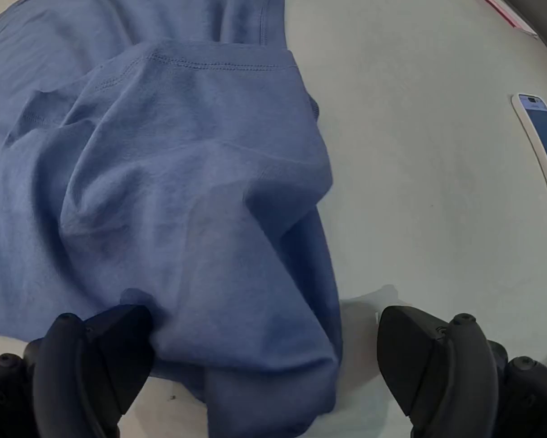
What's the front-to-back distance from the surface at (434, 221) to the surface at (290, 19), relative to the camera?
3.6 cm
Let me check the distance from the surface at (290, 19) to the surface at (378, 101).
9.7 cm
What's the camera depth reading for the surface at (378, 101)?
13.8 cm
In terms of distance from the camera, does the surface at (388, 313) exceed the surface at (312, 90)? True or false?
False
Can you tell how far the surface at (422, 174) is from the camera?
12.6 cm
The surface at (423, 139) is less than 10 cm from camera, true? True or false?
False
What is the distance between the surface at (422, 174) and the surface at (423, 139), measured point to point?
2.5 cm
